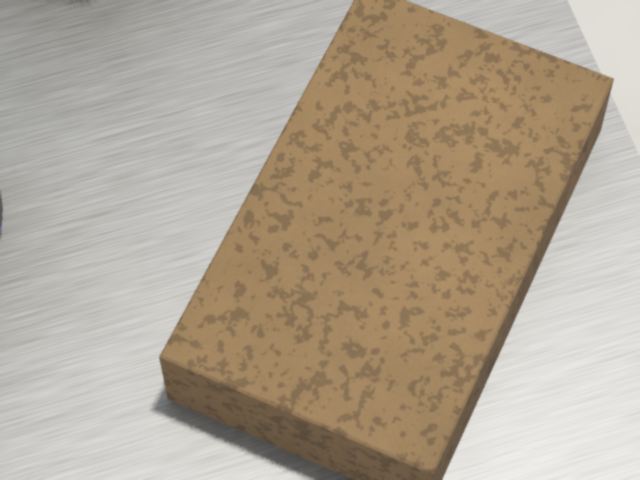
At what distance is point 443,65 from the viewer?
63.5 centimetres

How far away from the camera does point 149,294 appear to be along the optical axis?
0.636 meters

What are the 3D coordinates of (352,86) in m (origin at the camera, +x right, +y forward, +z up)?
(0.011, 0.632, 0.053)

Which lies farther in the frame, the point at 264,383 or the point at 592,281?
the point at 592,281

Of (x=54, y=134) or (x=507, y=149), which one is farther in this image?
(x=54, y=134)

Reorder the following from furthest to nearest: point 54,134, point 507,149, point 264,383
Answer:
point 54,134, point 507,149, point 264,383

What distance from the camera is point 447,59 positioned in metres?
0.636

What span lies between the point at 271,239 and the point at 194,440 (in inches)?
2.85

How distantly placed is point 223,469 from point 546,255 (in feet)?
0.450

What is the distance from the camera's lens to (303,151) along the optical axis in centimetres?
62.0

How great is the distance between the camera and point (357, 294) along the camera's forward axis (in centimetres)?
59.5

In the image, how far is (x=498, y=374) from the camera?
0.621m

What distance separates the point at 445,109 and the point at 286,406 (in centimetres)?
12.2

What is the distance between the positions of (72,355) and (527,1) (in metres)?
0.219

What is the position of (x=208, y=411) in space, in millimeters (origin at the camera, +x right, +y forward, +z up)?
(-37, 609, -57)

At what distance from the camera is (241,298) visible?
59.4 centimetres

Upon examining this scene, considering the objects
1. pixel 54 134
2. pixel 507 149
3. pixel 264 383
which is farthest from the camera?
pixel 54 134

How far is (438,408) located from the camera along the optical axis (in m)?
0.576

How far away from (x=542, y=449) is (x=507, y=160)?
0.321 ft

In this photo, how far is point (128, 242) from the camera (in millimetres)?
646

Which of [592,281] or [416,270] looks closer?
[416,270]

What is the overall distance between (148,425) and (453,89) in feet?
0.510

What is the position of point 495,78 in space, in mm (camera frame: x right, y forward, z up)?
(61, 633, 56)
